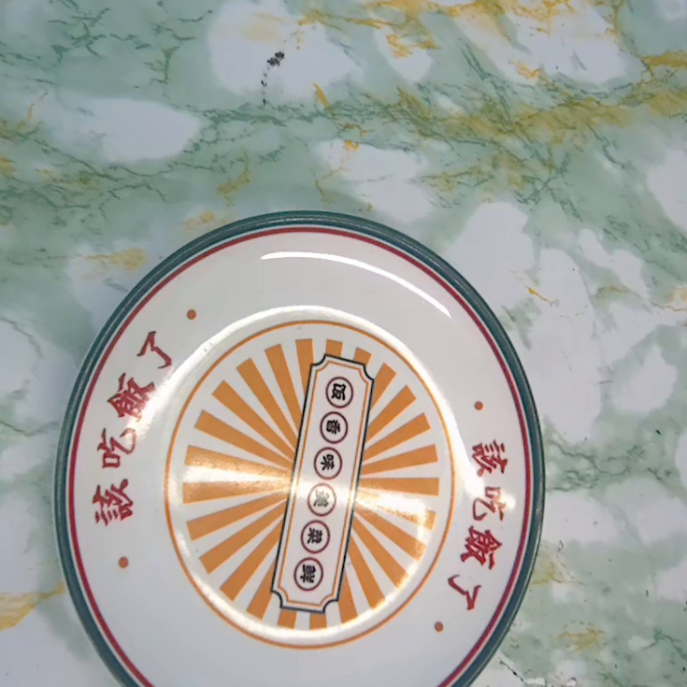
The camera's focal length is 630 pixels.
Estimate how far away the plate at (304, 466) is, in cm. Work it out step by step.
True size: about 17.9 cm
Edge pixels: (58, 462), (539, 513)
Size in pixels = sqrt((539 - 58)^2 + (513 - 462)^2) = 484 px
Distance from the camera = focal length * true size / size in pixels = 630 * 17.9 / 484 = 23.3 cm
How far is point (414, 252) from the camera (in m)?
0.24
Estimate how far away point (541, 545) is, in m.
0.27
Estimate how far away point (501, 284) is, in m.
0.27
